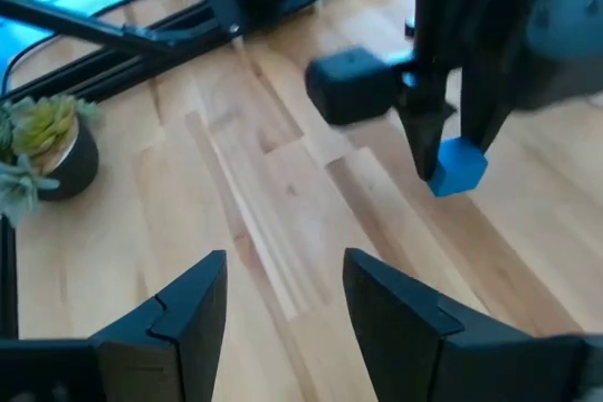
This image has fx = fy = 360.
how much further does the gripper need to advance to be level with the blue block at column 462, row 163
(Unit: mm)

Approximately 150 mm

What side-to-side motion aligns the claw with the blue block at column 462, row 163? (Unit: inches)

Right 5.4 in

